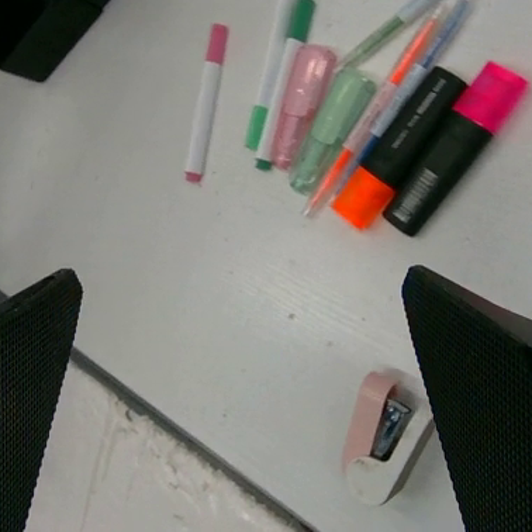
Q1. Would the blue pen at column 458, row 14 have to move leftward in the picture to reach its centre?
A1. yes

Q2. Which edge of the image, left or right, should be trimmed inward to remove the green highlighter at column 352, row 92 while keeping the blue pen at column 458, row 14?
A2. left

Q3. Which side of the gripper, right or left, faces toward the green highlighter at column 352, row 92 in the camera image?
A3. right

